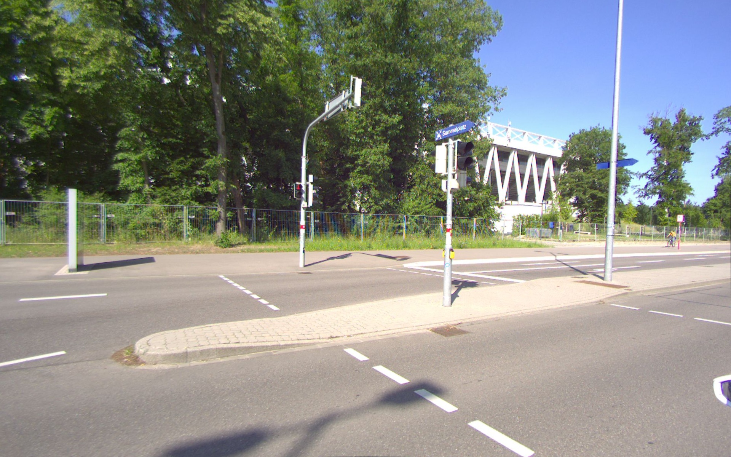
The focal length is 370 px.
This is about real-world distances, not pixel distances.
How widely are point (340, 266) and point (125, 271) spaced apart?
713 cm

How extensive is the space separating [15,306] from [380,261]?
11600mm

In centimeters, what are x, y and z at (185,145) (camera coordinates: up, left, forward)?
(473, 1044, 2144)

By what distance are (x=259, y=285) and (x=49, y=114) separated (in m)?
15.2

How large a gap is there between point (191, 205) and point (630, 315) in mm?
19899

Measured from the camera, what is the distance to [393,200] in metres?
28.2

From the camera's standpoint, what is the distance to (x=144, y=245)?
1723cm

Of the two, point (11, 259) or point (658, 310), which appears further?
point (11, 259)

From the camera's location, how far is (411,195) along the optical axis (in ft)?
97.6

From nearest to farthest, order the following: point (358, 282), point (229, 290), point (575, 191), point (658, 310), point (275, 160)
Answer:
1. point (658, 310)
2. point (229, 290)
3. point (358, 282)
4. point (275, 160)
5. point (575, 191)

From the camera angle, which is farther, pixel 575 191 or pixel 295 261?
pixel 575 191

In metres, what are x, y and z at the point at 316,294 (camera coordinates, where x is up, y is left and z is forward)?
(-1.41, 1.21, 8.66)

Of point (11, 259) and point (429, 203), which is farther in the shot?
point (429, 203)

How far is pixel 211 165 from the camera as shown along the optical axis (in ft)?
59.2

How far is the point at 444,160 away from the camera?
7483 millimetres

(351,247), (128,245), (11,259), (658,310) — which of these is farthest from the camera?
(351,247)

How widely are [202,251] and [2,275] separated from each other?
6712 mm

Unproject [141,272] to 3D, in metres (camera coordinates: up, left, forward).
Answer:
(-1.20, 6.98, 11.53)

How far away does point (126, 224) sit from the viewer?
18.7 meters

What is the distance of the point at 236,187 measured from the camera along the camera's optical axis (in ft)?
74.1

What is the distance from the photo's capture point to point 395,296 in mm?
8079

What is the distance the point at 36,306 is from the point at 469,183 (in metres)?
32.0

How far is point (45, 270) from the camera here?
1102 centimetres
